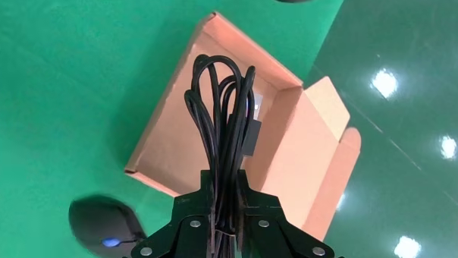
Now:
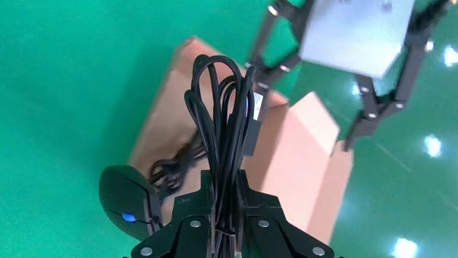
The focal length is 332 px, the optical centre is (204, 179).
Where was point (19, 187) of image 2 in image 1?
[38, 148]
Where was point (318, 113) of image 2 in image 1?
[331, 99]
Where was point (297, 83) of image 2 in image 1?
[313, 65]
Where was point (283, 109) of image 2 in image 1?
[296, 92]
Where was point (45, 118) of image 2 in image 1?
[66, 85]
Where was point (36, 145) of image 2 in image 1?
[56, 110]
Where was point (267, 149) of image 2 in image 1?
[277, 132]
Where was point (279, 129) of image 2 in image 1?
[290, 114]
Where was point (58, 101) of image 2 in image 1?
[79, 69]
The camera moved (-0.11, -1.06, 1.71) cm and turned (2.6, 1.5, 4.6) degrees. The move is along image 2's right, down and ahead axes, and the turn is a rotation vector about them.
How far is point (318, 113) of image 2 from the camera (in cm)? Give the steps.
In image 1: (331, 99)
Lens distortion: small
Without the rotation = (331, 99) rotated by (-2.6, -1.5, -4.6) degrees = (314, 106)
Shift in y = 106 - 113 = -7 px, too small to triangulate
Depth ~ 56.3 cm
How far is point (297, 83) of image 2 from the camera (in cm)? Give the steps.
In image 1: (313, 65)
Lens distortion: small
Without the rotation = (313, 65) rotated by (-2.6, -1.5, -4.6) degrees = (293, 75)
Shift in y = 75 - 83 = -8 px, too small to triangulate
Depth ~ 59.0 cm
